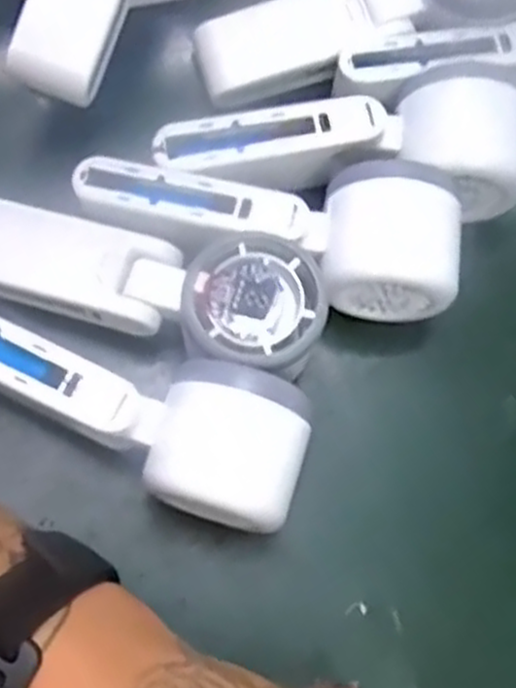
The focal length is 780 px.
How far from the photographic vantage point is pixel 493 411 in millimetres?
364

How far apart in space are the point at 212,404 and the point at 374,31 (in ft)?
0.659

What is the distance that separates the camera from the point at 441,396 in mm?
365

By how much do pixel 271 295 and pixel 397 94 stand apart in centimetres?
12.6

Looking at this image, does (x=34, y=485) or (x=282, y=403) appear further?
(x=34, y=485)

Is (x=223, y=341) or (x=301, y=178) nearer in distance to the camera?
(x=223, y=341)

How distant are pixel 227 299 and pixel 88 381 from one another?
0.064 metres

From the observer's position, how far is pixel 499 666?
332 mm

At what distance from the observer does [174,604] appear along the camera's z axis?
1.066 ft

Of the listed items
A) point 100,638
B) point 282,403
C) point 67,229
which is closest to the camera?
point 100,638

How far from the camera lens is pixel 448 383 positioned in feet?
1.202

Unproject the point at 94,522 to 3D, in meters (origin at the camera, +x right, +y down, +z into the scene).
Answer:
(-0.070, 0.075, 0.329)

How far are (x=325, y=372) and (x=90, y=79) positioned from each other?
0.168m

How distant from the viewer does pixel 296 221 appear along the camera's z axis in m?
0.334

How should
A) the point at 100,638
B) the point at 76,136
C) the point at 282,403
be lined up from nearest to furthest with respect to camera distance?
the point at 100,638, the point at 282,403, the point at 76,136

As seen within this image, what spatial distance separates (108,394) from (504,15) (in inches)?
9.92

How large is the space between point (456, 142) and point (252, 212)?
9.6 cm

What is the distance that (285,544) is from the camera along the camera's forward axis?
0.335 metres

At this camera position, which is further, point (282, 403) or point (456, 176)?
point (456, 176)

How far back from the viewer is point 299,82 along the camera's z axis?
38.8 centimetres

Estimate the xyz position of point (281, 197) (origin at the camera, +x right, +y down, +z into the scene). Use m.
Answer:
(0.009, -0.062, 0.332)

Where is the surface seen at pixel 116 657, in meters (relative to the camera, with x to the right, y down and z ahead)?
(-0.043, 0.093, 0.233)

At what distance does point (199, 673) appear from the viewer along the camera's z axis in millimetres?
241
